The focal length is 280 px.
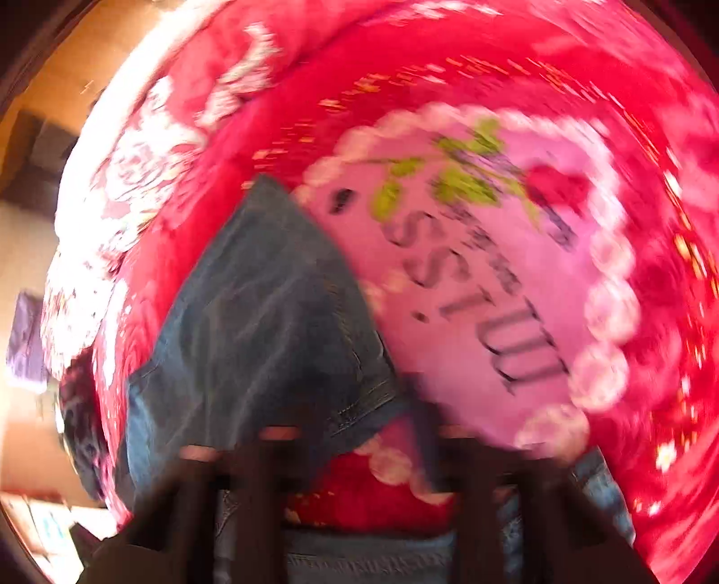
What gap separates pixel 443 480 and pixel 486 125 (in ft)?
0.59

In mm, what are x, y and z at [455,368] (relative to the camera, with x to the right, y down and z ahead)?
(38, 25, 113)

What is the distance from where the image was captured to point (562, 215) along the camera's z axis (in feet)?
0.33

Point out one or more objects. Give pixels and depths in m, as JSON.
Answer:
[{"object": "denim leg", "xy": [261, 315], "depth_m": 0.146}]

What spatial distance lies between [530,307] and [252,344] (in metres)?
0.14

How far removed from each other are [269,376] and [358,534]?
0.10 m

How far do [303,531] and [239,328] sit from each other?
0.13 m

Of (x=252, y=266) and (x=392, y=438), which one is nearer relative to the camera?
(x=392, y=438)

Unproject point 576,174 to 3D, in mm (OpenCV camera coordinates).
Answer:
(109, -70, 100)

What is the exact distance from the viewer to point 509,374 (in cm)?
10.2

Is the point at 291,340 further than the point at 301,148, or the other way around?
the point at 301,148

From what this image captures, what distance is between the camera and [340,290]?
0.14 meters

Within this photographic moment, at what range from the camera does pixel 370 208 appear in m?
0.15

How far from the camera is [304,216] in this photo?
0.17 metres

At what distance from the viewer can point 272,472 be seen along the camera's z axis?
6.6cm

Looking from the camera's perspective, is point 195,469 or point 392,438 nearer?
point 195,469

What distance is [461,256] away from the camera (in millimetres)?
122

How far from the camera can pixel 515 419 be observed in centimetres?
9.6
